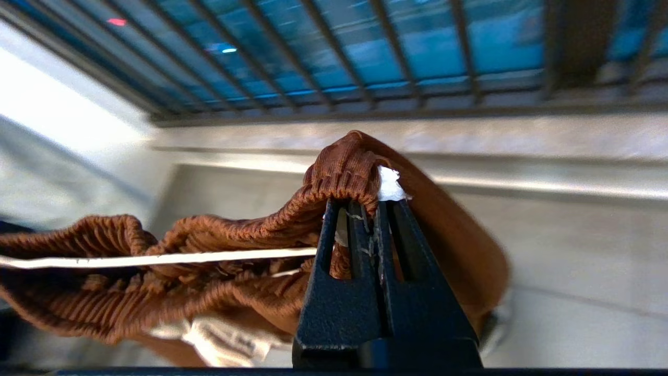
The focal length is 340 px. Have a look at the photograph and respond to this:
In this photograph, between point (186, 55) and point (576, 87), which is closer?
point (576, 87)

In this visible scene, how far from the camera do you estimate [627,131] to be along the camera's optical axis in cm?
62.0

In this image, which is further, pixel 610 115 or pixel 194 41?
pixel 194 41

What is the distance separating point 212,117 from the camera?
1314 millimetres

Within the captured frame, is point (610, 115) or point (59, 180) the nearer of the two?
point (610, 115)

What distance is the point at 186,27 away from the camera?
864 millimetres

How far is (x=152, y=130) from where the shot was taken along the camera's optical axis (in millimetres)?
1592

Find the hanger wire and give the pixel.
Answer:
(156,258)

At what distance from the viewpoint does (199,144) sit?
1.401 meters

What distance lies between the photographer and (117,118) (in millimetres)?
1463

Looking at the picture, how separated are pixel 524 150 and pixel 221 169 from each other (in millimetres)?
1346

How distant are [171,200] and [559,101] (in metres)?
1.672

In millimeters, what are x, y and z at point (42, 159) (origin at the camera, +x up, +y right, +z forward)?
(76, -747, 848)

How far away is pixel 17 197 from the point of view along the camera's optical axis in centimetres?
82.2

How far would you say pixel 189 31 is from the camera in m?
0.873

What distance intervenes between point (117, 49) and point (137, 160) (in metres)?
0.607

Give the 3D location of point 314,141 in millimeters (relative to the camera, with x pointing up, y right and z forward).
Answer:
(147, -64, 1040)

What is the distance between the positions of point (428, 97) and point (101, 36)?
3.354ft
